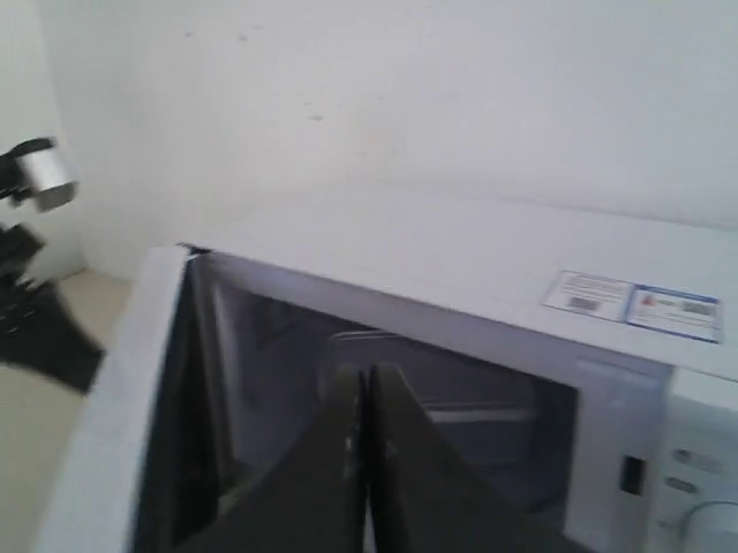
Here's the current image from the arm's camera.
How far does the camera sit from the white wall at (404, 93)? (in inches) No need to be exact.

24

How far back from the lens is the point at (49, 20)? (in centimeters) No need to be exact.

89

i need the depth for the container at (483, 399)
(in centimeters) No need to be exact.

49

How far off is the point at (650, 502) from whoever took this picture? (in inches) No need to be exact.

11

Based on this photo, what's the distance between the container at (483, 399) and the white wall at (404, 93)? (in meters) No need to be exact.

0.33

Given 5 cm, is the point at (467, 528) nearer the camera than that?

No

